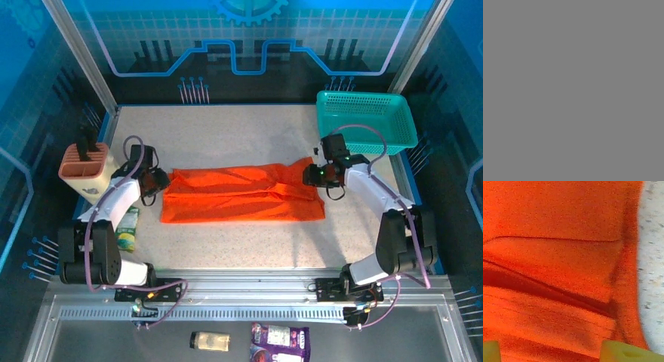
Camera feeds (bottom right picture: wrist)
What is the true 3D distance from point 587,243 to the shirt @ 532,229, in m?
0.035 m
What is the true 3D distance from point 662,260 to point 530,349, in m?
0.106 m
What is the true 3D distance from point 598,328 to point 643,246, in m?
0.061 m
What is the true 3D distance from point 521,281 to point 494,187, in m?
0.062 m
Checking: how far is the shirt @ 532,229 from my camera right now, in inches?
6.2 in
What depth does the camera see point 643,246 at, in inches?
6.8 in
